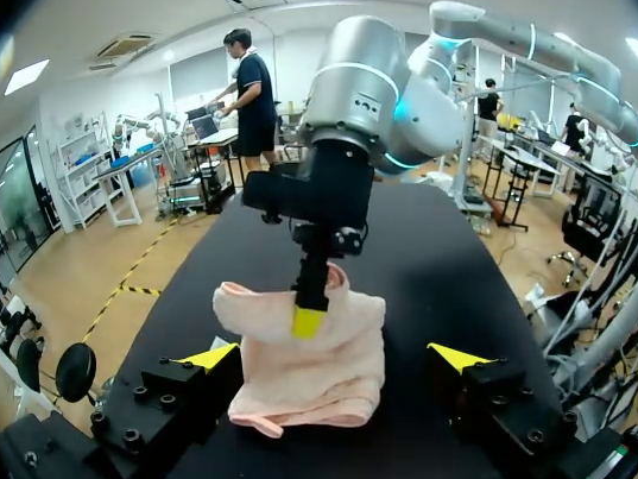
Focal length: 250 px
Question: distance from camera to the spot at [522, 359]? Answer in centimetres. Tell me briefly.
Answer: Somewhere near 24.9 centimeters.

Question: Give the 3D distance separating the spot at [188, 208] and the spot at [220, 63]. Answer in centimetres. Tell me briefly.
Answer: 323.9 centimeters or so.

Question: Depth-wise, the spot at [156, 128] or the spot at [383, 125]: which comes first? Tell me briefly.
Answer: The spot at [383, 125] sits closer.

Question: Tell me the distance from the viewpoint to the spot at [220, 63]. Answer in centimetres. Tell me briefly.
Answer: The depth is 356.9 centimeters.

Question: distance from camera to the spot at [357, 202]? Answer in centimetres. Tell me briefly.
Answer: The depth is 20.5 centimeters.

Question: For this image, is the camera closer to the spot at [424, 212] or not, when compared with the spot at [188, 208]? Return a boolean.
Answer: True

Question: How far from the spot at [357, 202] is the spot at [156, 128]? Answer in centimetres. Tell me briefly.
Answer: Straight line: 278.1 centimeters.

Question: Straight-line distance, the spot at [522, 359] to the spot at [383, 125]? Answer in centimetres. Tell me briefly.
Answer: It comes to 37.2 centimeters.

